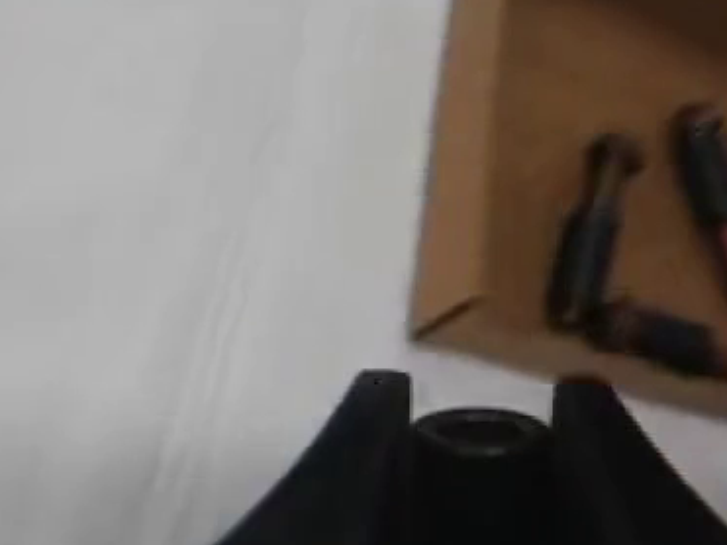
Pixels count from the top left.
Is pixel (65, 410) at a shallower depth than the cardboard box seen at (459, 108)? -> Yes
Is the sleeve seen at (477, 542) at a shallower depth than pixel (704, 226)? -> Yes
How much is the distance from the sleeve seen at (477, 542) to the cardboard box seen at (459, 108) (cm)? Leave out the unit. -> 20.7
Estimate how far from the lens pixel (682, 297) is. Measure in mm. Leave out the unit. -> 343
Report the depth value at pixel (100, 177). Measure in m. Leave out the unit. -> 0.275
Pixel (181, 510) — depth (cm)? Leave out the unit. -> 26.1
